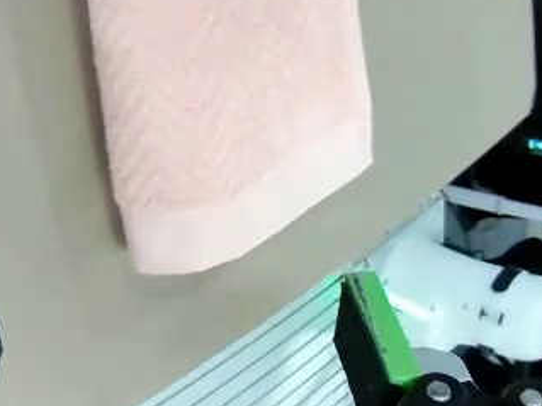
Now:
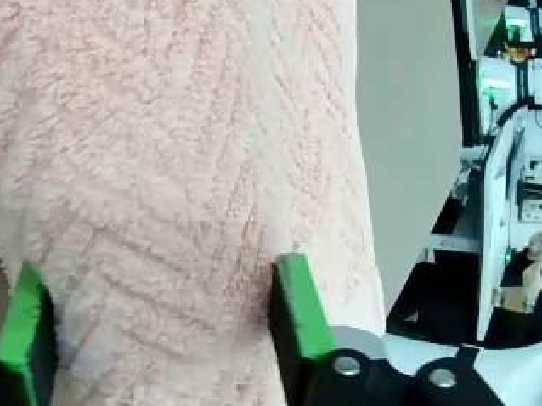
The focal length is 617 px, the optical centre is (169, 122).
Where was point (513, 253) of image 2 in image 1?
out of view
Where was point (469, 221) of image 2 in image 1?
out of view
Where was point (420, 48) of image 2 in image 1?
out of view
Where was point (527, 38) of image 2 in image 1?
out of view
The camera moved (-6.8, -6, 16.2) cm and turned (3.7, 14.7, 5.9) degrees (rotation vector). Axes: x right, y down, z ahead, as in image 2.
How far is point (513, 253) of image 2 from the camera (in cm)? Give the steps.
Match in image 1: out of view, so can't triangulate
Depth ≈ 197.5 cm
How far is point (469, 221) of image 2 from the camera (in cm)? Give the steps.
Match in image 1: out of view, so can't triangulate
Depth ≈ 180.1 cm
